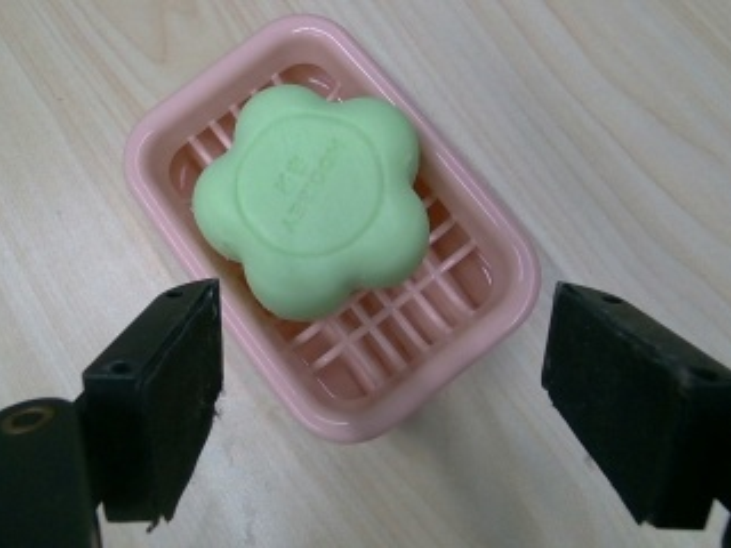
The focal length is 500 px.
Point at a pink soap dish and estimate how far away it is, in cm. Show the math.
Position in the image: (355, 368)
Endpoints: (206, 72), (452, 378)
Apparent size = sqrt((452 - 206)^2 + (378 - 72)^2) = 393 px
Physical size ≈ 12.0 cm
Depth = focal length * physical size / apparent size = 500 * 12.0 / 393 = 15.3 cm
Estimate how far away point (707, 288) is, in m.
0.166
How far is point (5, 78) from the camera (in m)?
0.199
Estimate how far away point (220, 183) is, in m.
0.132
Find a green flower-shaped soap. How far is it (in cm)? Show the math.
Position in the image: (309, 211)
Endpoints: (295, 88), (323, 313)
Apparent size = sqrt((323 - 295)^2 + (313 - 88)^2) = 227 px
Physical size ≈ 6.2 cm
Depth = focal length * physical size / apparent size = 500 * 6.2 / 227 = 13.7 cm
